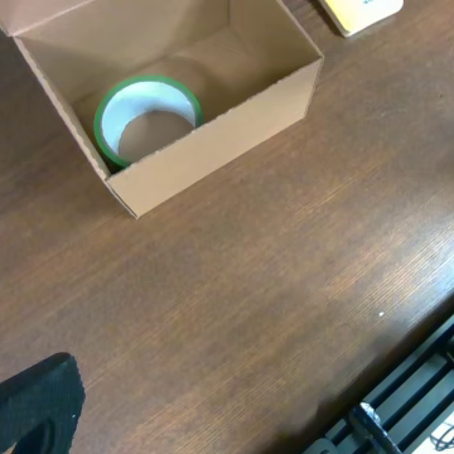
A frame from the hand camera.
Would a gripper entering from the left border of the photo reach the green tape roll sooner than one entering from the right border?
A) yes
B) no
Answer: A
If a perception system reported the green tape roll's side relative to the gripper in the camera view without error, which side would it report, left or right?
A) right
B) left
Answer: B
